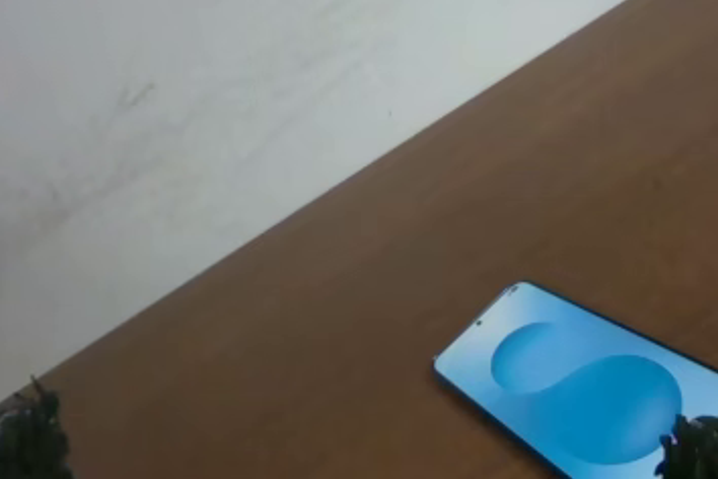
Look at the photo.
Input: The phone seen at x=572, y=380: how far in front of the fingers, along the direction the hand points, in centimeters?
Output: around 16.8 cm
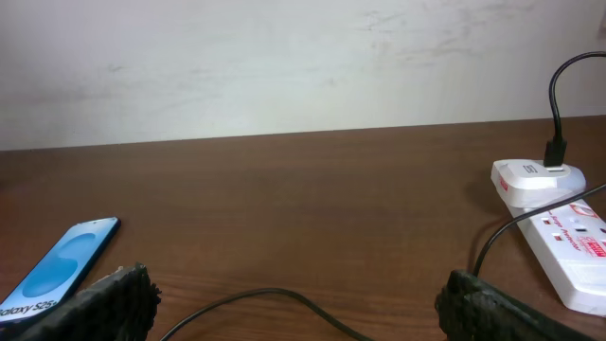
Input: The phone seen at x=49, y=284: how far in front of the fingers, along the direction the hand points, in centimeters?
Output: around 18.5 cm
